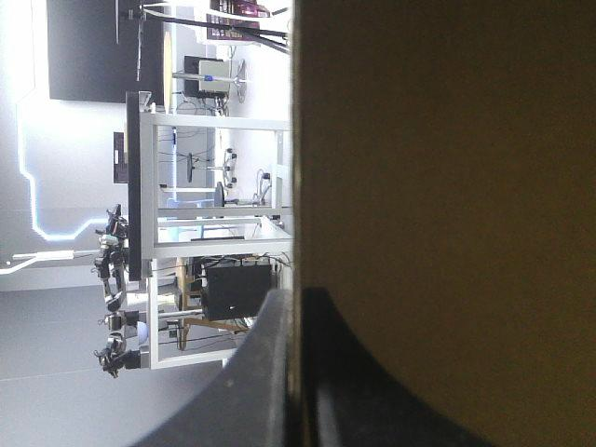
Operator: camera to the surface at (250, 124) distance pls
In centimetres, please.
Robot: 201.3 centimetres.
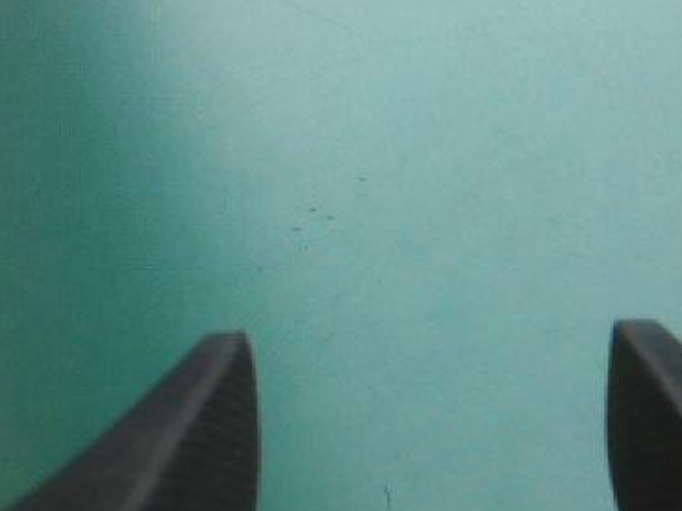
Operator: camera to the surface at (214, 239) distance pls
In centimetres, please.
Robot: 44.2 centimetres.
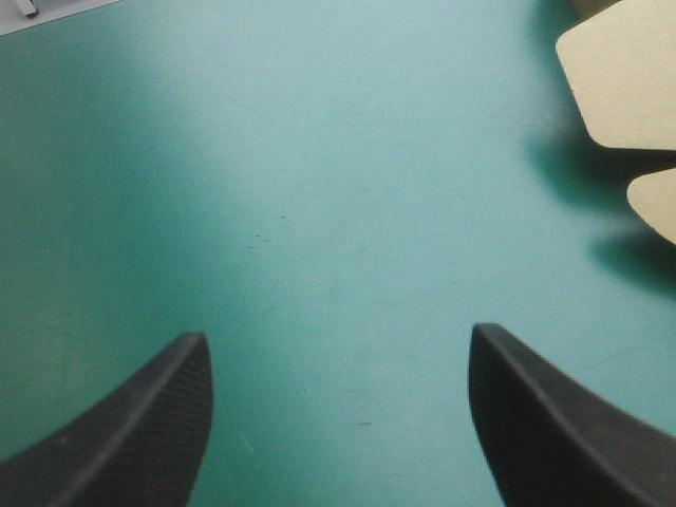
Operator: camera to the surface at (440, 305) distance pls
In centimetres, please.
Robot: 43.4 centimetres.
